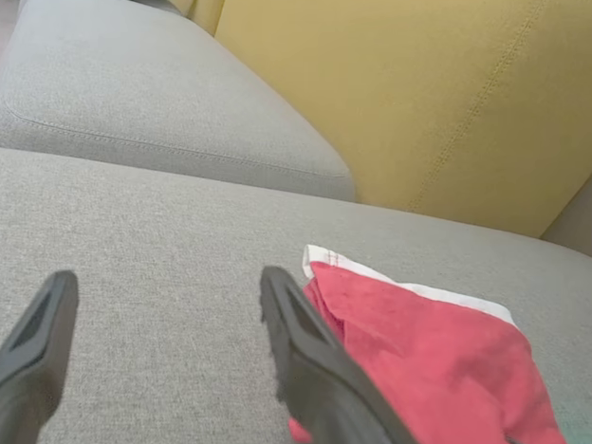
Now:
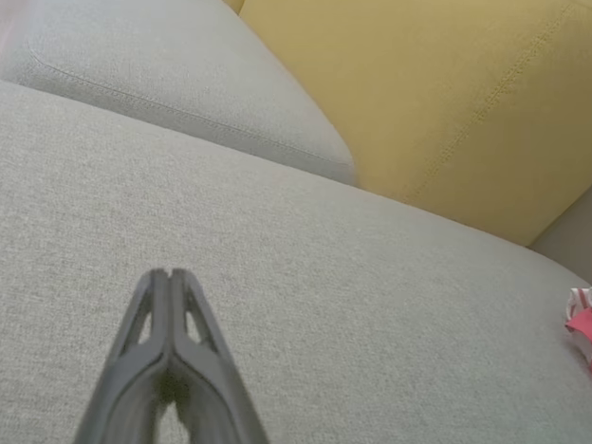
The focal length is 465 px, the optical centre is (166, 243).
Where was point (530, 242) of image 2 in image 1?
[544, 231]
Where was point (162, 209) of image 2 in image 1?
[156, 269]
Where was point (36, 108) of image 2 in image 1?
[14, 173]
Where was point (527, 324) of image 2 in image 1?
[562, 335]
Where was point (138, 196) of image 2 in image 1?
[130, 259]
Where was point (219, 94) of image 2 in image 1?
[204, 124]
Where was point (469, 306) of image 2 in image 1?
hidden
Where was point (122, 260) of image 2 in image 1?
[118, 339]
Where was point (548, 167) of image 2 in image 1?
[552, 154]
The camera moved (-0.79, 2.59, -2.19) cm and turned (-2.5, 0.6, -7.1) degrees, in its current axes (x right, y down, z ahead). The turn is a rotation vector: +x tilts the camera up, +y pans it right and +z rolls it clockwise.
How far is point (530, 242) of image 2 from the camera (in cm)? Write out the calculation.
Match in image 1: (544, 231)
Lens distortion: too large to triangulate
Estimated depth ~ 79.8 cm
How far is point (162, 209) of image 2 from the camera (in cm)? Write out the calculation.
Match in image 1: (156, 269)
Lens distortion: small
Corrected for the turn = (156, 269) rotated by (2.5, -0.6, 7.1) degrees = (149, 247)
Shift in y = 247 - 209 = 38 px
Pixels from centre = 247 - 243 = 4 px
Depth = (focal length * move down - pixels from centre * move ahead) / shift = (465 * 2.59 - 4 * (-2.19)) / 38 = (1204.35 - (-8.76)) / 38 = 1213.11 / 38 = 31.9 cm
